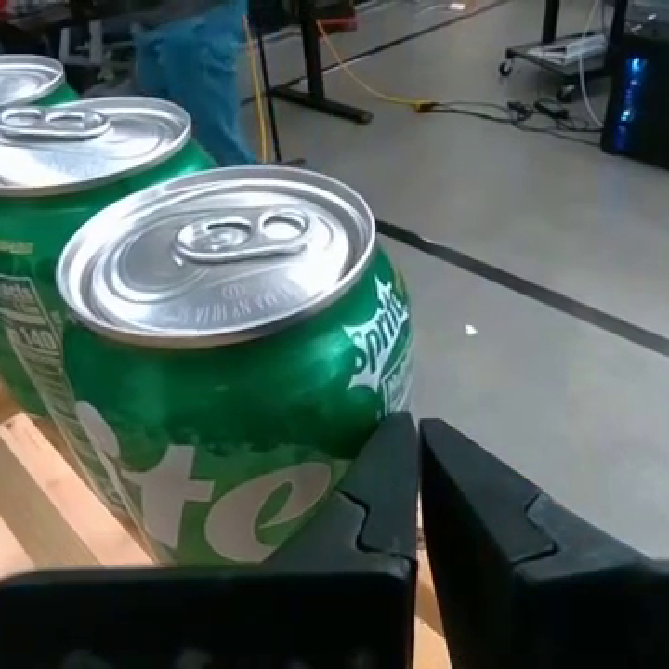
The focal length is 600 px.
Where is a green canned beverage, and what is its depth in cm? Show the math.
Location: (235, 290)
Edges: (86, 428), (402, 284)
Apparent size = √((402 − 86)² + (428 − 284)²) = 347 px
Physical size ≈ 5.9 cm
Distance from the camera = focal length × physical size / apparent size = 600 × 5.9 / 347 = 10.2 cm
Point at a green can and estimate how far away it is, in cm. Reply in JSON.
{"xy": [45, 164], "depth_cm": 12.9}
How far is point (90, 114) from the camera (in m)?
0.145
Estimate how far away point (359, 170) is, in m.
2.663
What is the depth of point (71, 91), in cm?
18.4
